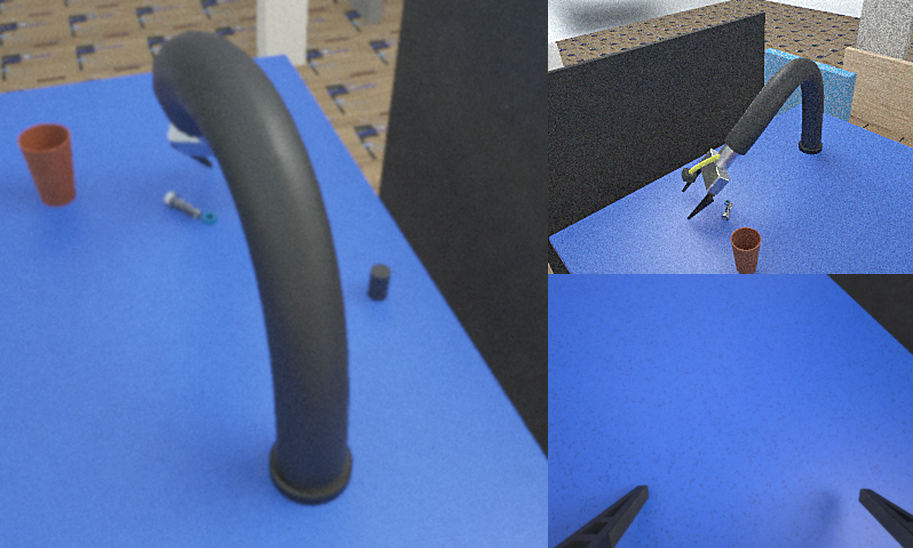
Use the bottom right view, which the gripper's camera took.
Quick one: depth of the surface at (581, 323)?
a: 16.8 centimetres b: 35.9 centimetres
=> a
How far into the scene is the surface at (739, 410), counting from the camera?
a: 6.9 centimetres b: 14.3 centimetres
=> b
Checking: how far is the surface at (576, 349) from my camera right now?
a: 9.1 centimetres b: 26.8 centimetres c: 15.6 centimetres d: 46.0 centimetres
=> c
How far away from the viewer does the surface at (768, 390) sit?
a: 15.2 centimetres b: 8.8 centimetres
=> a
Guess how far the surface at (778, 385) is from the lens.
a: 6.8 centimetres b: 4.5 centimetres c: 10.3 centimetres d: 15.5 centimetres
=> d
